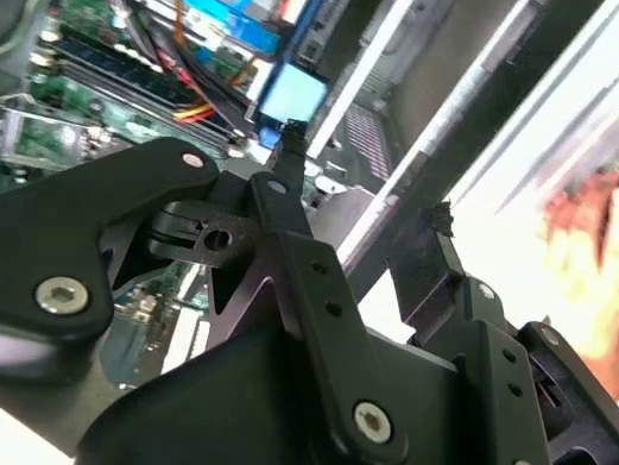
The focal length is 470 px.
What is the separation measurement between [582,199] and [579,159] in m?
0.036

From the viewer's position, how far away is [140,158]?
0.095m

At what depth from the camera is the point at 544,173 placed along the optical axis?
0.412 m

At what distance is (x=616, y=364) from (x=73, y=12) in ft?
2.088

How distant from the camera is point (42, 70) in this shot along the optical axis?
0.350 meters

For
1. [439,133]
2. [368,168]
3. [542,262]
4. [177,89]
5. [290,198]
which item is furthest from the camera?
[542,262]

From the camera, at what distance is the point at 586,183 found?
40.8cm

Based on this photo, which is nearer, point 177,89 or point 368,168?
point 368,168

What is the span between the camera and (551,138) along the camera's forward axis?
0.394 meters

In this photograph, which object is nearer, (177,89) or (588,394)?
(588,394)

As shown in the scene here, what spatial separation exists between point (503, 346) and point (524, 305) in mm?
456

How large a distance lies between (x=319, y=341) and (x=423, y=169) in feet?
0.539

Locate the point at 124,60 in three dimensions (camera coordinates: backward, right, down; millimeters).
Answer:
(-336, -132, -123)

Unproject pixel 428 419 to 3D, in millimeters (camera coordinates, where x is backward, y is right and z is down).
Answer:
(-77, 19, 30)

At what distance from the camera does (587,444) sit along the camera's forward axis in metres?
0.092

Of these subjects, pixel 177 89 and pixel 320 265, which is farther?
pixel 177 89

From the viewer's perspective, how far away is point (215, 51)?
30.4 cm

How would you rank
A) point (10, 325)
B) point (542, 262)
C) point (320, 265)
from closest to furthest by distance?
point (10, 325), point (320, 265), point (542, 262)

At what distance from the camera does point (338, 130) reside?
0.955 ft

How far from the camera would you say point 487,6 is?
10.03 inches

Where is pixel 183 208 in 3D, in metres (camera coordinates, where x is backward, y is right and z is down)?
(-0.095, -0.025, -0.005)

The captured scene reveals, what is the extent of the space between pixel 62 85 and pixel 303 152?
30.1cm
